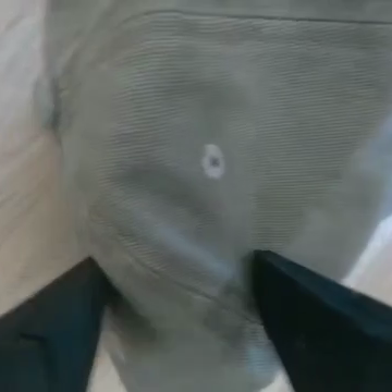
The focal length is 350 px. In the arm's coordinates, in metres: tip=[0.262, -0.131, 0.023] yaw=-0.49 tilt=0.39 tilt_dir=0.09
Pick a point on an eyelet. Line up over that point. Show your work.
Eyelet: at (212, 161)
Spot straight below the gripper: (176, 261)
Gap right in the image ≈ 0.011 m
Gap up in the image ≈ 0.031 m
Image right, in the arm's axes = (cos(yaw), sin(yaw)) = (cos(-0.49), sin(-0.49)) = (0.882, -0.471)
Image up, in the arm's axes = (-sin(yaw), cos(yaw)) = (0.471, 0.882)
Move = gap right · image right + gap up · image up = 0.011 · (0.882, -0.471) + 0.031 · (0.471, 0.882) = (0.024, 0.022) m
Goal = tip + move = (0.262, -0.131) + (0.024, 0.022) = (0.286, -0.109) m
Distance to move = √(0.024² + 0.022²) = 0.033 m
Lined up before the move (within 0.02 m)? 0.033 ≥ 0.02, so no
